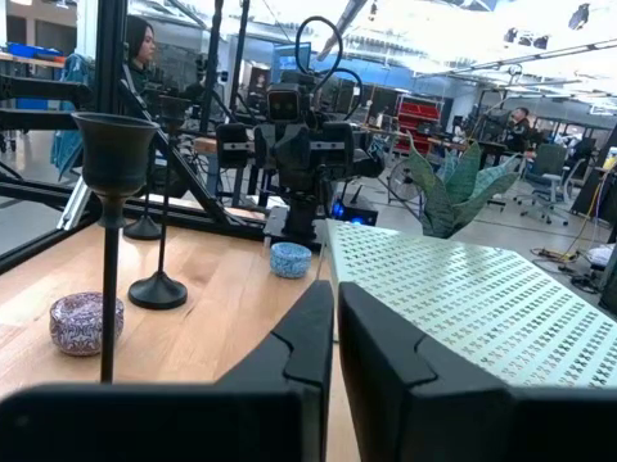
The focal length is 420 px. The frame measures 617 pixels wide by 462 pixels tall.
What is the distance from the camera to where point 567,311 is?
0.303 metres

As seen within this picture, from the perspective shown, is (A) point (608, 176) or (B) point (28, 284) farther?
(A) point (608, 176)

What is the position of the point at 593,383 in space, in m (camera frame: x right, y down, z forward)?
(0.144, 0.077, 0.212)

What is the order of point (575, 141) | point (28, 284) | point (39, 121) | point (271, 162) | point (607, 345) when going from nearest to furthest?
point (607, 345)
point (28, 284)
point (271, 162)
point (39, 121)
point (575, 141)

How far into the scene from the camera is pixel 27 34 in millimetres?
4643

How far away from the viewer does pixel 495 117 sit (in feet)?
17.263

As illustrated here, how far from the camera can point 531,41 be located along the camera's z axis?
15.906ft

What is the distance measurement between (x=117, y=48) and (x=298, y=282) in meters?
0.476

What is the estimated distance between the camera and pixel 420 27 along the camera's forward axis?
4.909 m

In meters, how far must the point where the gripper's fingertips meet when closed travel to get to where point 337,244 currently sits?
0.257

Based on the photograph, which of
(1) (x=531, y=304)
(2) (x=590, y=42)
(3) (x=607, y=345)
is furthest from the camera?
(2) (x=590, y=42)

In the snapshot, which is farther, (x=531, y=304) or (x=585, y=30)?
(x=585, y=30)

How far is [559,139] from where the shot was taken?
5229 millimetres

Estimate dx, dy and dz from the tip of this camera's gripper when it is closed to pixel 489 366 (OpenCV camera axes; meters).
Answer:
(0.081, 0.049, 0.098)

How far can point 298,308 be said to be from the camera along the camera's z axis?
3.43 inches

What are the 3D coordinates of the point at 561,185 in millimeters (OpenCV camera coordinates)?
(3311, -600, 5507)

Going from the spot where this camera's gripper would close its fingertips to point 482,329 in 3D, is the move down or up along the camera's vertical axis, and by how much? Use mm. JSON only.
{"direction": "down", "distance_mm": 40}

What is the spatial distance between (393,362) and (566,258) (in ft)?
15.031

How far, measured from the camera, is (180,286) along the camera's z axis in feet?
1.669

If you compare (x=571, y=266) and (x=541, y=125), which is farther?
(x=541, y=125)

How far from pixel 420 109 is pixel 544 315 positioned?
5.210 meters

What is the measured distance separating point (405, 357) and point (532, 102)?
6030 millimetres

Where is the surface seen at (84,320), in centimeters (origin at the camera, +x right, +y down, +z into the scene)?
(-19.3, 7.7, 35.3)

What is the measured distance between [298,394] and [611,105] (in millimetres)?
6226

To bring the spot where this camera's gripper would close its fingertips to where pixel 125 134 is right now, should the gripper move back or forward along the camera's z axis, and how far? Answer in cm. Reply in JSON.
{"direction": "forward", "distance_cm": 4.8}

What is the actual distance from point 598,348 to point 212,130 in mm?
2241

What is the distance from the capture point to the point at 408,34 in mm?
4937
